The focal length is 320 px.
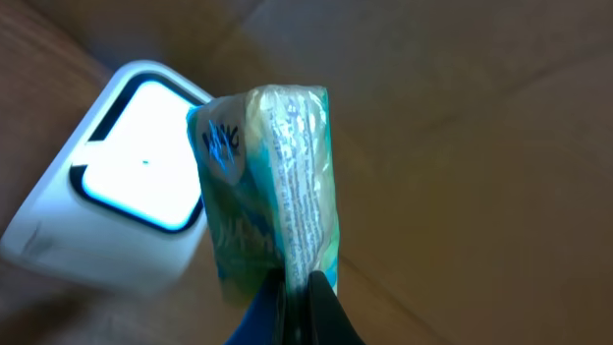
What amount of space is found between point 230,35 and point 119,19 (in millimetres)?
90

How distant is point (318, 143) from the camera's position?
0.093 m

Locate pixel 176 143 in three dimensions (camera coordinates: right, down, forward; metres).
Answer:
(-0.076, -0.017, 0.185)

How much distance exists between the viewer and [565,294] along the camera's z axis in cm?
33.2

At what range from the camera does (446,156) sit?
0.248 m

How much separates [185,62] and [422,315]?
0.425 m

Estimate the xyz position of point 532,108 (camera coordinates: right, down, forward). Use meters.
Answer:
(0.144, -0.041, 0.203)

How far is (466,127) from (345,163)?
0.099m

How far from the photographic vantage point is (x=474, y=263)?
0.337 metres

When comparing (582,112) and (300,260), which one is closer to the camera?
(300,260)

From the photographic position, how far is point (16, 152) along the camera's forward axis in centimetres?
19.5

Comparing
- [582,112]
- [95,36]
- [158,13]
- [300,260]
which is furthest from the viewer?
[95,36]

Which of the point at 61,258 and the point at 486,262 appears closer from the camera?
the point at 61,258

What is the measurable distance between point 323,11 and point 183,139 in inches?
4.52

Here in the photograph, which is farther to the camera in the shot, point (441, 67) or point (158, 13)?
point (158, 13)

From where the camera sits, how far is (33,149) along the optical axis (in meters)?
0.202

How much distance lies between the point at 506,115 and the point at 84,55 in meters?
0.314

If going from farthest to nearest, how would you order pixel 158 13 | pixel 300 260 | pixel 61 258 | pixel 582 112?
1. pixel 158 13
2. pixel 582 112
3. pixel 61 258
4. pixel 300 260

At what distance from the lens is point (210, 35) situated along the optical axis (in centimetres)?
22.5

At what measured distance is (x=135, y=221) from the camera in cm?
16.9

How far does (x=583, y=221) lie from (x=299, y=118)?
0.943 ft

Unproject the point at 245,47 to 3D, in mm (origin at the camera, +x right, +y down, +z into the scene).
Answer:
(-44, -89, 225)

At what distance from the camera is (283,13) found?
0.659ft
